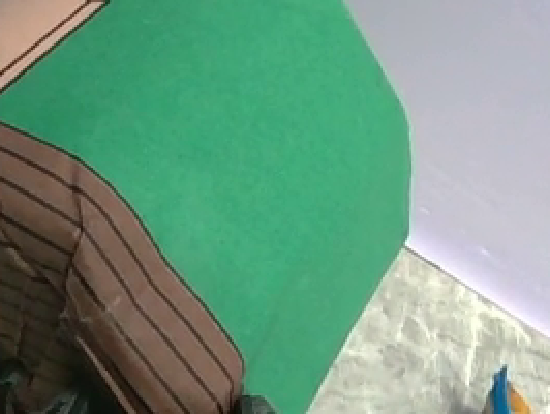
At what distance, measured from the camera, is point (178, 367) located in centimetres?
13.1

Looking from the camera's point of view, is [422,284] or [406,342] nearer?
[406,342]

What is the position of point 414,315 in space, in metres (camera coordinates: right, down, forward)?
(0.060, 0.048, 0.355)

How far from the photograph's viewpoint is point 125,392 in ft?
0.418

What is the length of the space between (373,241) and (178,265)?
0.062 m

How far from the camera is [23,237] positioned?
125 millimetres

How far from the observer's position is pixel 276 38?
169 mm

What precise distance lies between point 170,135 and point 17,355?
0.048 m

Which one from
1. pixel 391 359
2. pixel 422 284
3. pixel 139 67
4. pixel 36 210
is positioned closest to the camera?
pixel 36 210

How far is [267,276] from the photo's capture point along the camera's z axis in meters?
0.148

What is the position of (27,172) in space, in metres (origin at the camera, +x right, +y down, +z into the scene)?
(-0.039, -0.005, 0.128)

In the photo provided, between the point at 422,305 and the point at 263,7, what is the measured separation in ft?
0.717

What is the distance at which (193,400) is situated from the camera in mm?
131

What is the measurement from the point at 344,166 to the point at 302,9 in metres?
0.035

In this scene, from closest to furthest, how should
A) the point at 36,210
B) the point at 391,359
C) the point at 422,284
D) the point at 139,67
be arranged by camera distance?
the point at 36,210
the point at 139,67
the point at 391,359
the point at 422,284

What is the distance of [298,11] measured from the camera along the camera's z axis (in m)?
0.178

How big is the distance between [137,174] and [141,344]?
0.093 feet

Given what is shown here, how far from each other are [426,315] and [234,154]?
231 millimetres

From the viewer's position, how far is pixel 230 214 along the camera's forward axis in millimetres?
145

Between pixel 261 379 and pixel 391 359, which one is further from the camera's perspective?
pixel 391 359

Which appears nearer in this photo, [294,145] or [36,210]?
[36,210]

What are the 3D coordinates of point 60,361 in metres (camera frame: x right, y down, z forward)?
(-0.036, 0.026, 0.133)

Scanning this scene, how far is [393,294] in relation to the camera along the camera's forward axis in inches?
13.77
